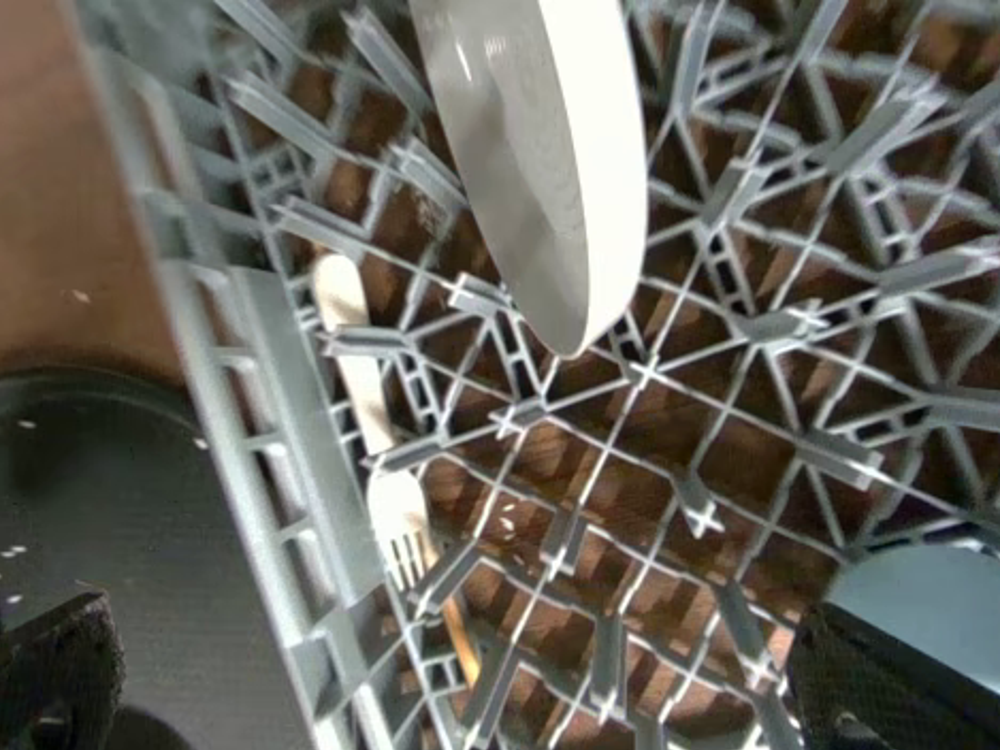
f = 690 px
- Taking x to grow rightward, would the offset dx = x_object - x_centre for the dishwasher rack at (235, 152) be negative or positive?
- negative
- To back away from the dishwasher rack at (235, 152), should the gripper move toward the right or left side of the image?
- right
